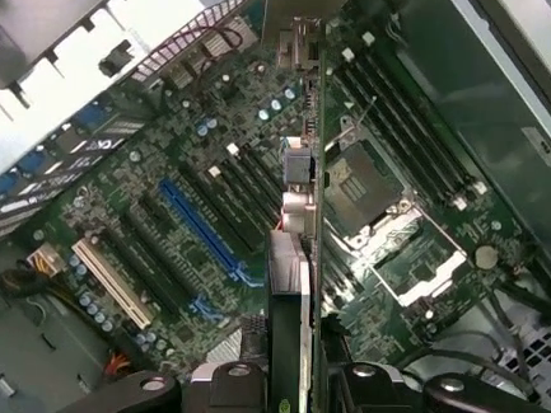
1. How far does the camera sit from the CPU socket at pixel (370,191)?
The camera is 40.6 centimeters from the CPU socket at pixel (370,191).
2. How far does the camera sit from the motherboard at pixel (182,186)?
The camera is 39.8 centimeters from the motherboard at pixel (182,186).
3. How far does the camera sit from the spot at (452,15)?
The camera is 25.8 centimeters from the spot at (452,15).
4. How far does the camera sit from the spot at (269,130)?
The camera is 39.6 centimeters from the spot at (269,130).
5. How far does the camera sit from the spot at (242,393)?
The camera is 10.0 centimeters from the spot at (242,393).
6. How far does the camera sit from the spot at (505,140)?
The camera is 32.6 centimeters from the spot at (505,140).
